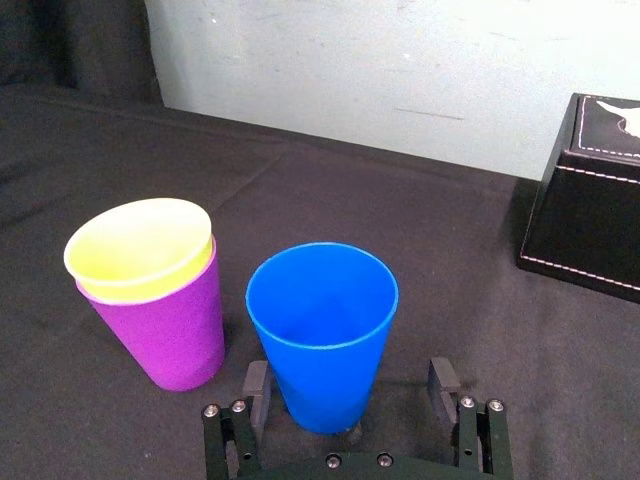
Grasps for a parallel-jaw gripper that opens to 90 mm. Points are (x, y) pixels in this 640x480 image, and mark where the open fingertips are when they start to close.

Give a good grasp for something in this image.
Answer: [[66, 316], [238, 254]]

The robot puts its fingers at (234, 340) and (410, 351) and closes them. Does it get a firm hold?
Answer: Yes

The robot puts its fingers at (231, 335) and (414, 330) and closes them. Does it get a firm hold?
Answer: Yes

